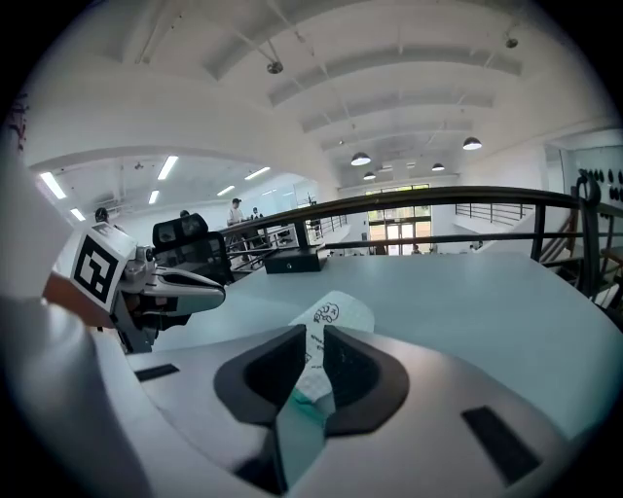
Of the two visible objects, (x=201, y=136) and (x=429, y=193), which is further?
(x=201, y=136)

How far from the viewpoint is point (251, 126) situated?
2200 millimetres

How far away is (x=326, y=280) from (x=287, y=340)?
1.323 feet

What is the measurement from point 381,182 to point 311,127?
12.174 feet

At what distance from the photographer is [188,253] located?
30.00 inches

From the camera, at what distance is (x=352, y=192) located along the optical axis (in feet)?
20.436

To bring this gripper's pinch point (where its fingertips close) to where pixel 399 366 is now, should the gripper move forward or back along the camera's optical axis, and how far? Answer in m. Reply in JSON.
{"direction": "back", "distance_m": 0.060}

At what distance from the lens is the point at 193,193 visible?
3.789 m

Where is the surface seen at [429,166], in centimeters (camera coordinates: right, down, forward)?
(462.9, -335.6, 444.6)

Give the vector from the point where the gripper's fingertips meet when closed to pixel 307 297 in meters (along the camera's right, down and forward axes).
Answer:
(-0.010, 0.076, 0.294)

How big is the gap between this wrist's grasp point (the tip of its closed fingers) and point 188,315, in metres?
0.188

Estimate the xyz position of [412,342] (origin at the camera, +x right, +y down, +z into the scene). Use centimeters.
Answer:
(16.5, 15.3, 19.3)

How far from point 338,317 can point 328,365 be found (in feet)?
0.447

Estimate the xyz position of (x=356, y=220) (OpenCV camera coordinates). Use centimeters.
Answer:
(205.0, -145.2, 666.5)

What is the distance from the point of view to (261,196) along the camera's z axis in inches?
214.66

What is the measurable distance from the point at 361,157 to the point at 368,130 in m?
1.471

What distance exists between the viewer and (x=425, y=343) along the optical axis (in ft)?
0.597

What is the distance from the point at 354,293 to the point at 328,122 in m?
4.726

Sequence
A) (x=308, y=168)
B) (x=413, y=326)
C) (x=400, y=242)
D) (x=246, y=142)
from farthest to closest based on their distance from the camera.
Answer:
1. (x=308, y=168)
2. (x=246, y=142)
3. (x=400, y=242)
4. (x=413, y=326)

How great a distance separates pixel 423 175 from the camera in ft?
15.788

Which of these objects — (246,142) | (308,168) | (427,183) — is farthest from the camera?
(427,183)

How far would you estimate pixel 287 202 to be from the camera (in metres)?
5.253

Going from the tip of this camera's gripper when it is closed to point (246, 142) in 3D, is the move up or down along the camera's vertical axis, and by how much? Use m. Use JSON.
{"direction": "up", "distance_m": 2.021}

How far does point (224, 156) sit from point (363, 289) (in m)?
2.741

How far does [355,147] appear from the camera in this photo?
4500 mm

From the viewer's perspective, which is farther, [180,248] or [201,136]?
[201,136]

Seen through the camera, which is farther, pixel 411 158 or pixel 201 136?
pixel 411 158
